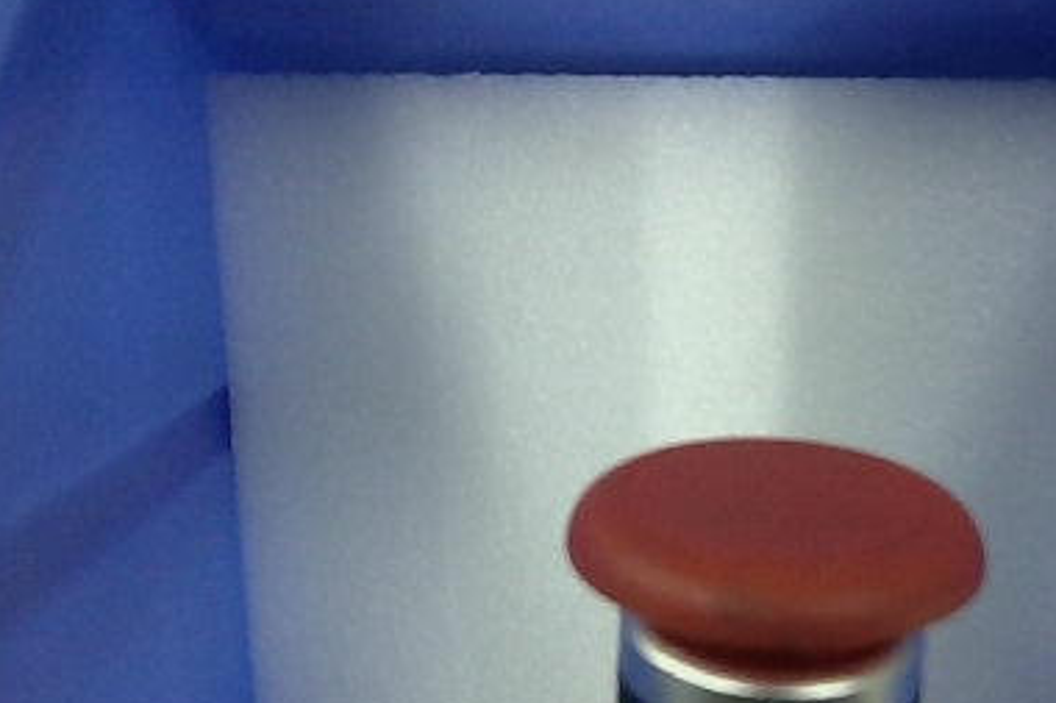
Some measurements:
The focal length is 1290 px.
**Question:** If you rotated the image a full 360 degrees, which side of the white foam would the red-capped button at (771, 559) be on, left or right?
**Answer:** Right.

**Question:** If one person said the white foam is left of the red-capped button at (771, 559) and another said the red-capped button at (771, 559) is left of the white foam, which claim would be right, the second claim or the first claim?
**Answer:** The first claim.

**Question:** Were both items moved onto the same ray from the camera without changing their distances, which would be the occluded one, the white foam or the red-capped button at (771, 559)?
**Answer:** The white foam.

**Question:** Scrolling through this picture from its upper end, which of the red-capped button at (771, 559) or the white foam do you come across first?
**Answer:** The white foam.

